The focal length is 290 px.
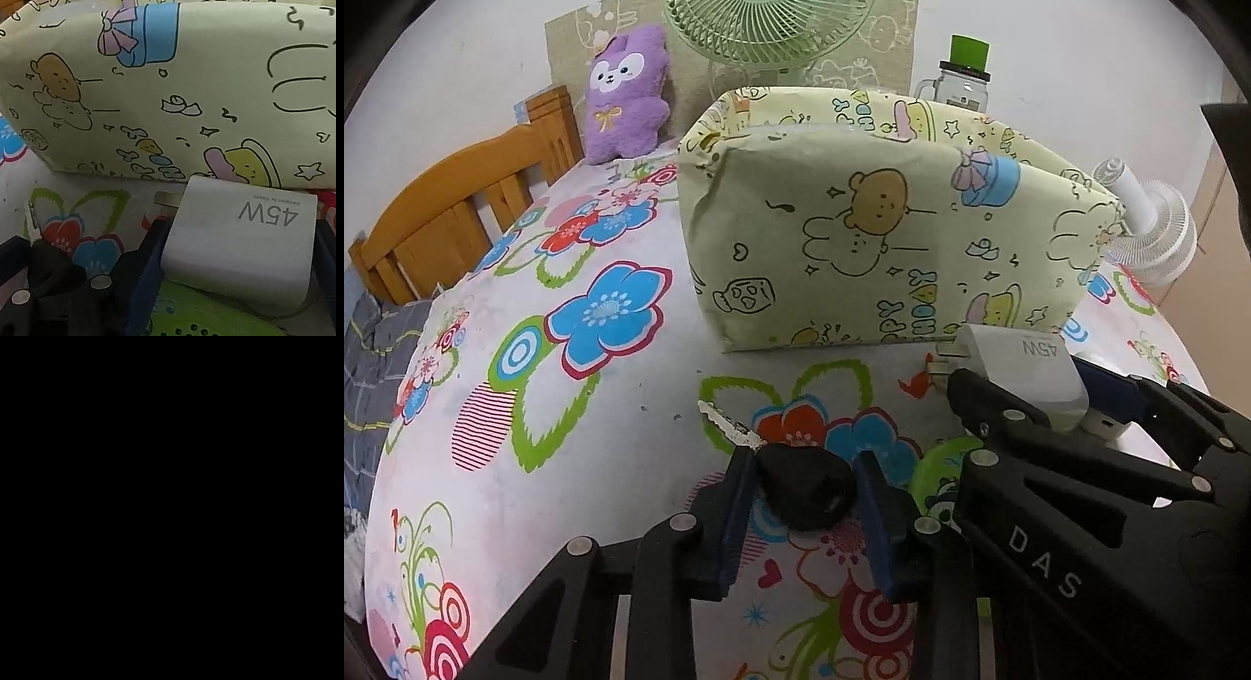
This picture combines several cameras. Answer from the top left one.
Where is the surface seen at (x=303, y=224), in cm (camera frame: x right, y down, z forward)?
(5.1, 2.2, 9.9)

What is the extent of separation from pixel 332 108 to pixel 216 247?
6.6 centimetres

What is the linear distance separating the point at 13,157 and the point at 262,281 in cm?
20.6

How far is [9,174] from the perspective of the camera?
0.201m

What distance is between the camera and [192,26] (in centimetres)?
7.6

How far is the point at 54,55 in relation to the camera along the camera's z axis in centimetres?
9.5

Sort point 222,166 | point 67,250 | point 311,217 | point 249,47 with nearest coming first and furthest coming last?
1. point 249,47
2. point 311,217
3. point 222,166
4. point 67,250

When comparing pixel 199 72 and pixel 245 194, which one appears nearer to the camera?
pixel 199 72

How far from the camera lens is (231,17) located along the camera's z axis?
0.234ft

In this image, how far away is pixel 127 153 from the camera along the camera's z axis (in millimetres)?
140

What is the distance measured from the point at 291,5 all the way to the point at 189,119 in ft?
0.184

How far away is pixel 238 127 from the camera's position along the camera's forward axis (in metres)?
0.105

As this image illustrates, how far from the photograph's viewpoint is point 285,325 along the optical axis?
0.332ft

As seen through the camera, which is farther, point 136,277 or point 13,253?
point 13,253

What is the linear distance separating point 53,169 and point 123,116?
89 millimetres

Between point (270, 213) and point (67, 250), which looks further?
point (67, 250)

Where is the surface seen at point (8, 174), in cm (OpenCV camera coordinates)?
(-12.7, 0.6, 20.1)

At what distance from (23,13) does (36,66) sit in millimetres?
70

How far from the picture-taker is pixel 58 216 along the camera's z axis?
0.542 feet

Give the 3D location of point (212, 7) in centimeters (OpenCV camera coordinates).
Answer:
(1.1, -4.6, 7.2)

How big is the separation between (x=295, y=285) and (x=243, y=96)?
0.069 meters

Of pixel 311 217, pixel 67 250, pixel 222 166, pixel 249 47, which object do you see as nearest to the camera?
pixel 249 47

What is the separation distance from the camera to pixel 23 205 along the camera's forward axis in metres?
0.178
